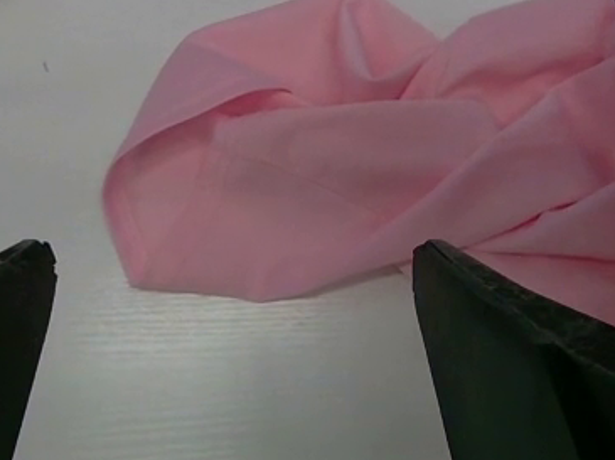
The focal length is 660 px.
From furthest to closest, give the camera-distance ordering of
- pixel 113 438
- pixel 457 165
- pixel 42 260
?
pixel 113 438 → pixel 457 165 → pixel 42 260

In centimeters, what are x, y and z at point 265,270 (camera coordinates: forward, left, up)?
(32.5, 2.1, -1.9)

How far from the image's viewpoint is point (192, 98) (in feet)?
1.059

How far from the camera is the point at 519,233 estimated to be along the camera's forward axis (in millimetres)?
286

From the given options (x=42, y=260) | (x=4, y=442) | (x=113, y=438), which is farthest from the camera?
(x=113, y=438)

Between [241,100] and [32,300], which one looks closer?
[32,300]

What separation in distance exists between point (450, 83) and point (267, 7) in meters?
0.111

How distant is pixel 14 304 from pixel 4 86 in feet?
0.890

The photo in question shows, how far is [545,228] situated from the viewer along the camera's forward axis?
11.06 inches

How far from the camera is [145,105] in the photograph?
340 mm

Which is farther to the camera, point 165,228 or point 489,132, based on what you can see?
point 165,228

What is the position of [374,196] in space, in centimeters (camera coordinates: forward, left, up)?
(30.4, -3.0, 1.6)

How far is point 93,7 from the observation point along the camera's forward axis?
0.360 metres

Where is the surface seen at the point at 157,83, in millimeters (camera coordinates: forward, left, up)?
(342, 80, 78)

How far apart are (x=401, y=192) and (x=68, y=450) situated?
0.202 meters

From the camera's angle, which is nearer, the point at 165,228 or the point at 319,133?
the point at 319,133

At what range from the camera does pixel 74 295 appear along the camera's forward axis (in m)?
0.331

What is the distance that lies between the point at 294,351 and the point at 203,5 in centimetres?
19.3

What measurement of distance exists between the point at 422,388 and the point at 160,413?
124 millimetres

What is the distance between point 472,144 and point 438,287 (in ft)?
0.588

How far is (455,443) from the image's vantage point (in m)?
0.126

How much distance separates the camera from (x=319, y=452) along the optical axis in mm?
313

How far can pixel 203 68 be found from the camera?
33.0 centimetres
